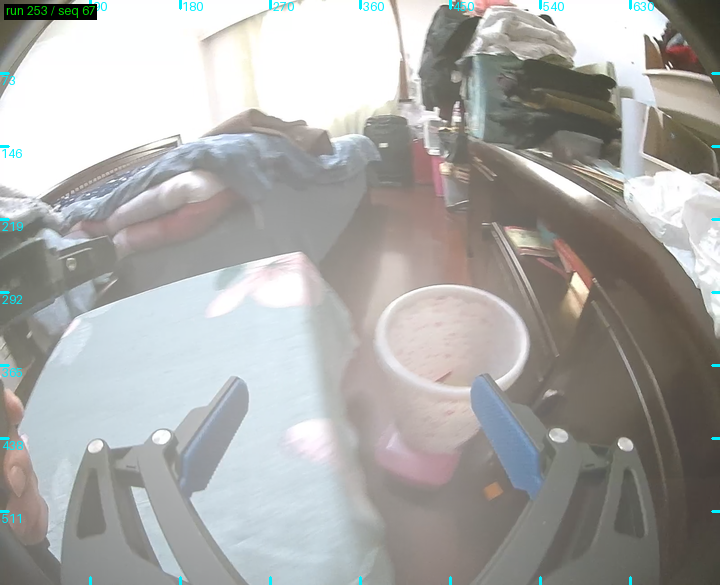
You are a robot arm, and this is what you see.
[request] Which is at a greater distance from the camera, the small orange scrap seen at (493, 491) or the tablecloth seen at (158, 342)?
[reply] the small orange scrap
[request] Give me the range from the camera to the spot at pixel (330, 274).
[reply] approx. 1.411m
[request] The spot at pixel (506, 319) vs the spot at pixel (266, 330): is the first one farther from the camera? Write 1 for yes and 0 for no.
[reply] 1
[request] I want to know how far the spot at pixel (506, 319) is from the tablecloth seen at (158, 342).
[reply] approx. 0.502m
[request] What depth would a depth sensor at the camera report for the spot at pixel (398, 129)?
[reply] approx. 2.279m
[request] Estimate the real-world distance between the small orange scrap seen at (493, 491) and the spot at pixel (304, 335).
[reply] approx. 0.575m
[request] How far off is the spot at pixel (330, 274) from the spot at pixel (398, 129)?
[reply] approx. 1.800m
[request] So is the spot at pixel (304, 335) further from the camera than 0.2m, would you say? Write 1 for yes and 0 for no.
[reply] 1
